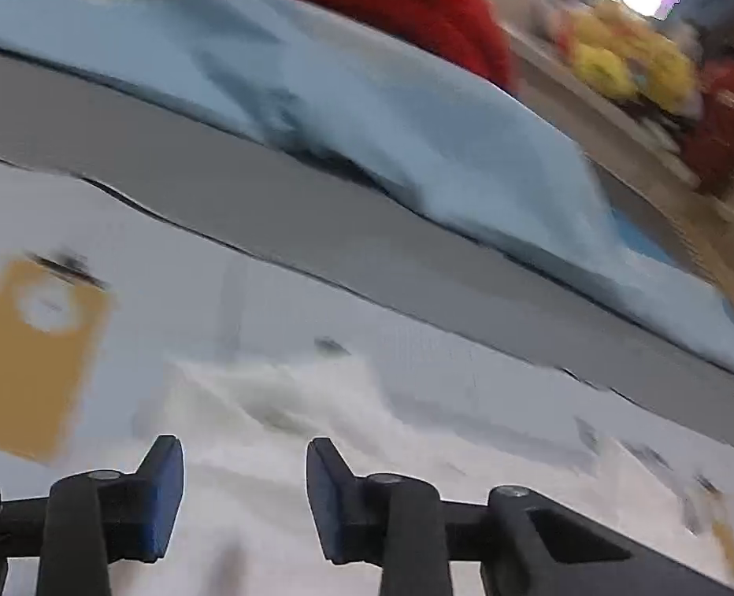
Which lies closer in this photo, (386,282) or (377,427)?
(377,427)

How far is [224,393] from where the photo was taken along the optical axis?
300mm

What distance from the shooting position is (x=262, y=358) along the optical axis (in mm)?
333

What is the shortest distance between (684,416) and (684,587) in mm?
639

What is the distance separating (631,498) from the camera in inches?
17.05

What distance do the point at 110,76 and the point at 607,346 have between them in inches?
22.33

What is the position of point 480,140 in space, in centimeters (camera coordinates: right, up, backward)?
(12.4, 16.4, -59.9)

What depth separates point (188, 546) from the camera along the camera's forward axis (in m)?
0.226

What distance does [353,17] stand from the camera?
559 millimetres

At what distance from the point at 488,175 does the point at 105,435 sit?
47.9cm

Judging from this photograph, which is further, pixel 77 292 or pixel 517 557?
pixel 77 292

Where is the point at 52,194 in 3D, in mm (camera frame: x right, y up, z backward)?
(-198, 68, -333)

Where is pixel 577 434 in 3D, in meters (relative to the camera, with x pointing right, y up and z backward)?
(0.176, -0.109, -0.454)

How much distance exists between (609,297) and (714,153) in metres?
0.951

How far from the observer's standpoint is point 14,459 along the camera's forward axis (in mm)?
208

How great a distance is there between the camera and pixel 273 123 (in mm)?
519

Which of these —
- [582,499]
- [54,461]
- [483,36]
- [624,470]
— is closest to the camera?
[54,461]

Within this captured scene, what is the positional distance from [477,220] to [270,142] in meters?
0.221

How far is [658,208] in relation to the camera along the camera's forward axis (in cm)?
136.0

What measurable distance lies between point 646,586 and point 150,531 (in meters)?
0.081

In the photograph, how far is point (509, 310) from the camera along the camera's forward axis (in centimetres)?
53.7

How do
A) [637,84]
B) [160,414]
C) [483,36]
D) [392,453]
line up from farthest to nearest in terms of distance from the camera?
[637,84]
[483,36]
[392,453]
[160,414]

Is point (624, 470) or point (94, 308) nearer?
point (94, 308)
